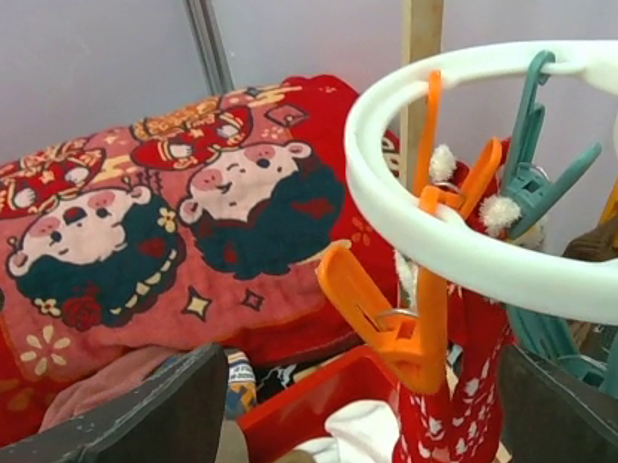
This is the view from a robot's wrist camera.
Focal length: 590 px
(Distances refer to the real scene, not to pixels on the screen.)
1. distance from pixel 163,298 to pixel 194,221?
Around 0.083 m, point to point.
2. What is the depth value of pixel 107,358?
0.560 m or so.
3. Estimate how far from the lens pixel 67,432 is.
That's 0.091 m.
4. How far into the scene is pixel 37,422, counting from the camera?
I'd say 0.563 m.
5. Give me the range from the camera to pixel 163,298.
Roughly 0.564 m from the viewpoint.
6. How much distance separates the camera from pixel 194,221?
Close to 0.592 m.
